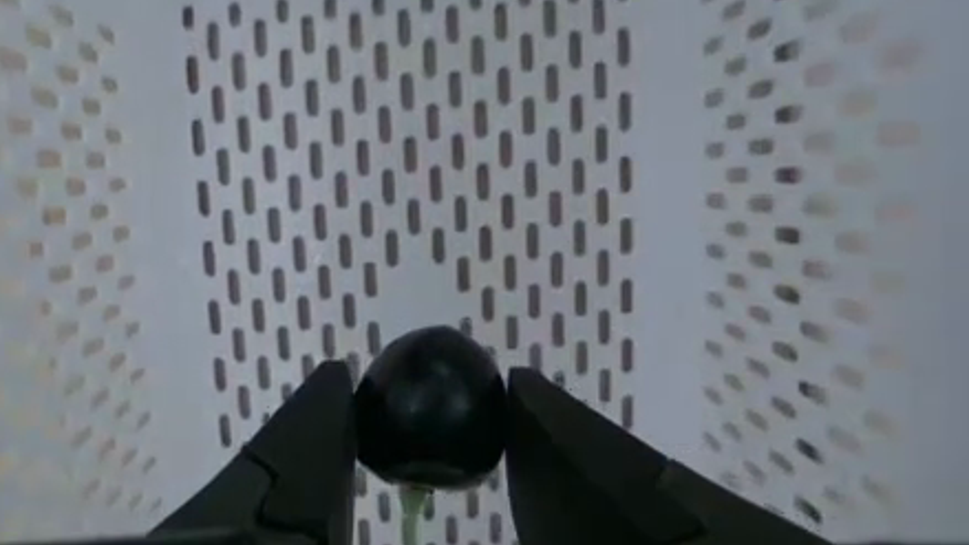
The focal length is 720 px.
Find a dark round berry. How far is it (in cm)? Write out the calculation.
Location: (429, 404)
Endpoints: (431, 327), (431, 488)
Apparent size = 488 - 327 = 161 px
True size ≈ 2.3 cm
Distance = focal length × true size / apparent size = 720 × 2.3 / 161 = 10.3 cm
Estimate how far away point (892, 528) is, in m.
0.163
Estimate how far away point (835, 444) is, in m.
0.163
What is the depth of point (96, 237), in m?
0.165
